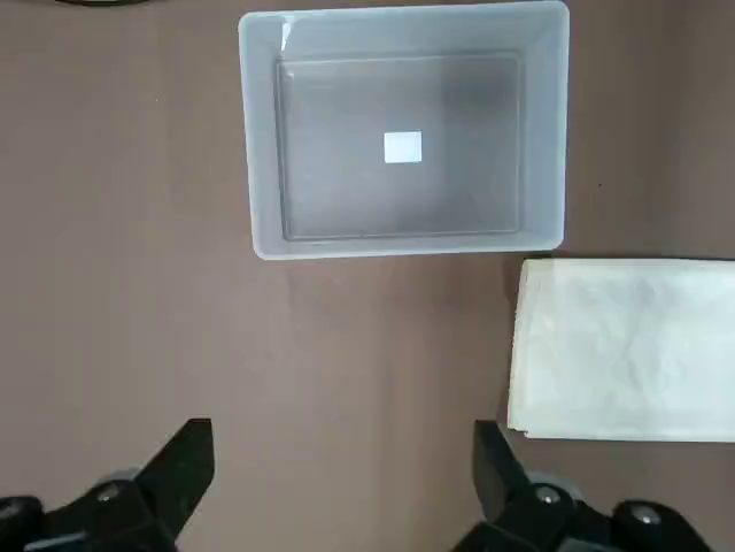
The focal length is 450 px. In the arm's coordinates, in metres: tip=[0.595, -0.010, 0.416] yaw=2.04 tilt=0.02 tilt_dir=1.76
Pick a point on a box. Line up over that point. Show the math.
Box: pixel (262, 151)
Going straight down, the gripper lands at: (363, 279)
Error right in the image: about -0.109 m
Error up in the image: about 0.150 m
Image right, in the arm's axes = (cos(yaw), sin(yaw)) = (cos(2.04), sin(2.04)) = (-0.452, 0.892)
Image up, in the arm's axes = (-sin(yaw), cos(yaw)) = (-0.892, -0.452)
Move = error right * image right + error up * image up = -0.109 * (-0.452, 0.892) + 0.150 * (-0.892, -0.452) = (-0.085, -0.165) m
Goal = tip + move = (0.595, -0.010) + (-0.085, -0.165) = (0.510, -0.175) m
Distance to move = sqrt((-0.085)^2 + (-0.165)^2) = 0.186 m
Already lined up (within 0.02 m)? 0.186 >= 0.02, so no
